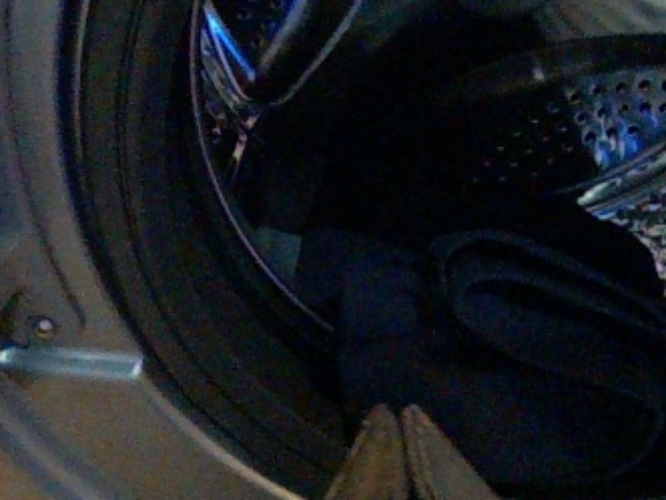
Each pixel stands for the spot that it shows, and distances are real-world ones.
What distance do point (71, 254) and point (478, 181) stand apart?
498 mm

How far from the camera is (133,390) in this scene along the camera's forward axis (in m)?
0.314

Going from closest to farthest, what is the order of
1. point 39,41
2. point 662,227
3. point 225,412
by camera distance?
point 39,41
point 225,412
point 662,227

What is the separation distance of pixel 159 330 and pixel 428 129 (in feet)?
1.495

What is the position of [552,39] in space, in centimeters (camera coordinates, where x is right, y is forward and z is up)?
(18.3, 67.9, 17.6)

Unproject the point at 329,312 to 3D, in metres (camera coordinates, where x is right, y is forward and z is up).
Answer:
(-0.002, 0.405, -0.032)

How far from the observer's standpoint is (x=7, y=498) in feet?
1.133

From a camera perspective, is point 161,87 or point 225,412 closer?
point 161,87

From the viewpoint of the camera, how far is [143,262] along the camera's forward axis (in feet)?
0.940

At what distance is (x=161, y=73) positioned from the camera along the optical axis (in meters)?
0.255

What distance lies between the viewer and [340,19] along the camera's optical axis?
0.670m

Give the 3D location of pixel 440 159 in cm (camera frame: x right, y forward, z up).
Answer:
(9.5, 71.9, 8.0)

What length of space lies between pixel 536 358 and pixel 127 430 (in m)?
0.175

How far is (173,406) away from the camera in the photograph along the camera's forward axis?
1.056 feet

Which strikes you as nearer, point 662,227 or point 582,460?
point 582,460

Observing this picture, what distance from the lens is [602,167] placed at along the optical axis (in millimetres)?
725

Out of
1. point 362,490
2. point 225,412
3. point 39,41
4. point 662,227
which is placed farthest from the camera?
point 662,227

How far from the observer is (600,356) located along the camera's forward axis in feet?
1.150

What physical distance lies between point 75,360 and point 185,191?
0.082 m

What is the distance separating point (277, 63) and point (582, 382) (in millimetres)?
436

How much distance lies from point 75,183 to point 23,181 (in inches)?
0.68

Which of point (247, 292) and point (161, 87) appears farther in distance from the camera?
point (247, 292)

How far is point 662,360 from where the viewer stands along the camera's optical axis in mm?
364
